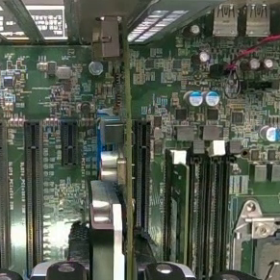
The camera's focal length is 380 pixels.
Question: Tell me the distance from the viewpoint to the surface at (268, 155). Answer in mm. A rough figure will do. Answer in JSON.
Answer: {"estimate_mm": 236}

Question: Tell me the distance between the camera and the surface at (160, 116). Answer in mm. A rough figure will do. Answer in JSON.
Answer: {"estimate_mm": 223}

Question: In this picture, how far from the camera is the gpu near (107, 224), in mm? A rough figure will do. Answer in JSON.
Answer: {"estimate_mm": 132}

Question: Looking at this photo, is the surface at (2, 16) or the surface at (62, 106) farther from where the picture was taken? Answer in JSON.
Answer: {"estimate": "surface at (62, 106)"}

